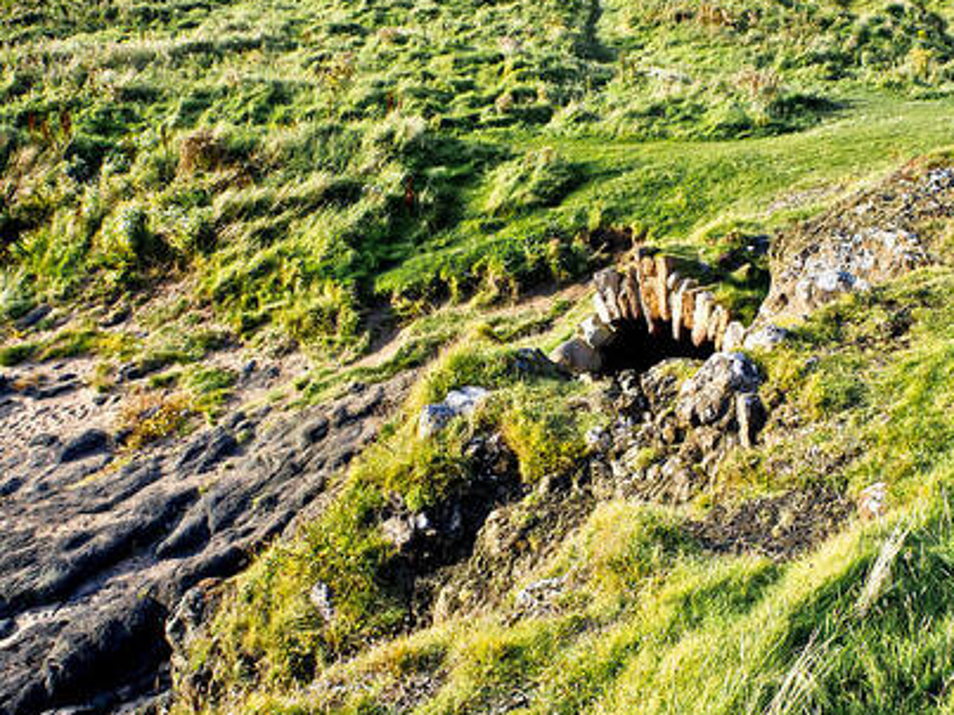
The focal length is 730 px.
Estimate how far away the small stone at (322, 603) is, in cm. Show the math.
Endpoints: (313, 584), (334, 619)
Real size ≈ 34.8 cm
Size in pixels = √((334 - 313)² + (619 - 584)²) = 41 px
Distance from the camera = focal length × real size / size in pixels = 730 × 34.8 / 41 = 619.6 cm
